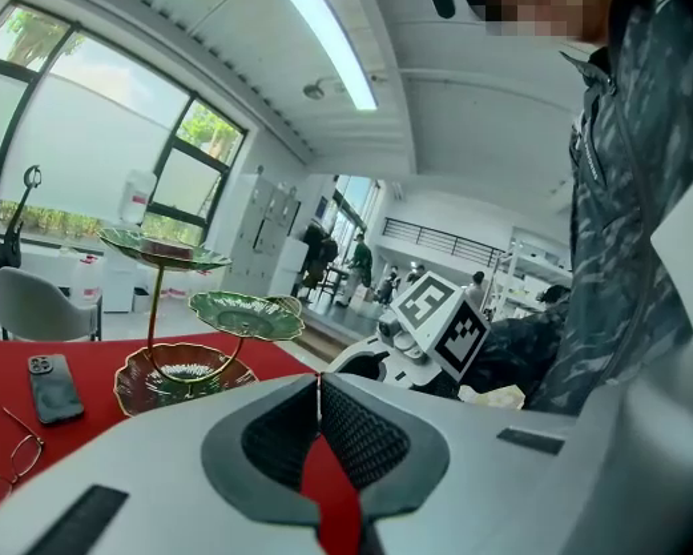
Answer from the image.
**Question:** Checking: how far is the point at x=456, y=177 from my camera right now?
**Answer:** Approx. 2507 millimetres

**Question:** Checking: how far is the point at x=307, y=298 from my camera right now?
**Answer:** Approx. 4087 millimetres

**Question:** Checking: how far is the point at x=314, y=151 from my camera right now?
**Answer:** Approx. 3218 millimetres

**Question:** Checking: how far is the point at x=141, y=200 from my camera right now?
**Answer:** Approx. 1192 millimetres

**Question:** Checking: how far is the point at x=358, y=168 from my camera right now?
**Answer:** Approx. 3020 millimetres

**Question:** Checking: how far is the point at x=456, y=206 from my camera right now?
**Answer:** Approx. 6779 millimetres

